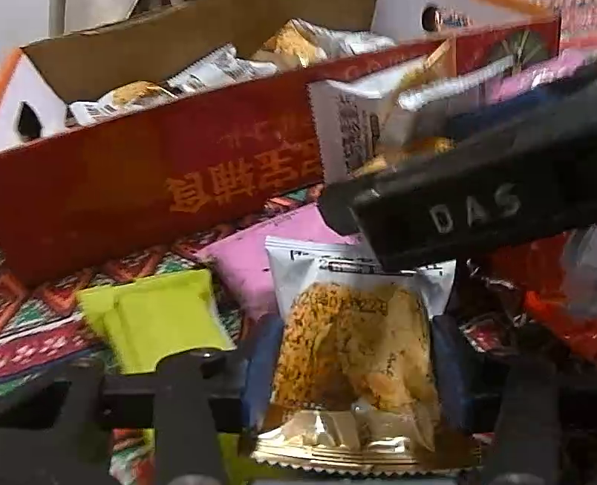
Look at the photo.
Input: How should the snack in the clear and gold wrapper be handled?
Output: Grip it gently to avoid crushing it
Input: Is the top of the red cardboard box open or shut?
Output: Open
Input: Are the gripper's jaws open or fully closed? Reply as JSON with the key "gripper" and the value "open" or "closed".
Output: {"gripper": "open"}
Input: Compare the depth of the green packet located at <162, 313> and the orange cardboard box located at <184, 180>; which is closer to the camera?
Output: The green packet.
